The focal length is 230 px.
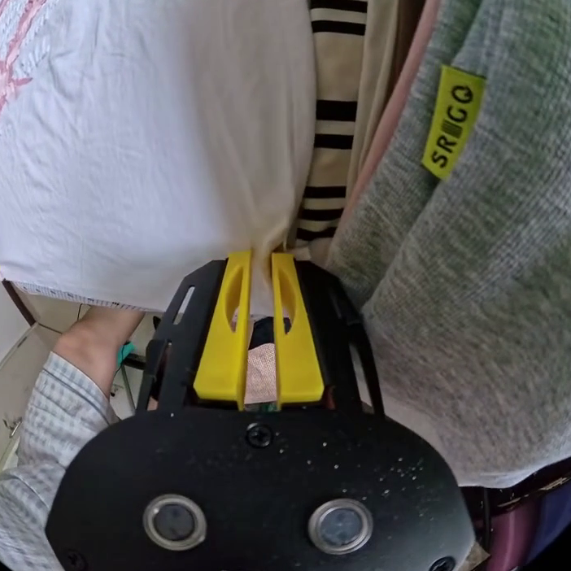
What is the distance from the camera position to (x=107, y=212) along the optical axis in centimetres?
12.4

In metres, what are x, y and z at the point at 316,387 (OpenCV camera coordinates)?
(0.010, 0.030, 0.065)

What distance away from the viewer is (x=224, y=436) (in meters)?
0.047

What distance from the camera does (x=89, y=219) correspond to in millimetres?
127

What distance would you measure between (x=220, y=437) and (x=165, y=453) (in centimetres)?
1.4

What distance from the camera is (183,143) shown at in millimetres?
99

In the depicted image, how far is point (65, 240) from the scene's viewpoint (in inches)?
5.44

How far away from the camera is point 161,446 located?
0.139ft

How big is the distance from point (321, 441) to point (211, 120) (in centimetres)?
13.5

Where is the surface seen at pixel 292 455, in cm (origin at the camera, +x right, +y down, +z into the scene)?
(0.2, 3.9, 4.5)

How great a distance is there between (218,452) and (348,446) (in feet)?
0.099

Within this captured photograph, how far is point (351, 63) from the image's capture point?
6.8 cm

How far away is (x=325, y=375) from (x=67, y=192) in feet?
0.669

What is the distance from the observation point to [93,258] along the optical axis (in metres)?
0.149

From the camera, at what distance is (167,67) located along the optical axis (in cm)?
7.2

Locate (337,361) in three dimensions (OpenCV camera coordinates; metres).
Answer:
(0.017, 0.025, 0.072)

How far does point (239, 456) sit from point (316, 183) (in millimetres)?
115
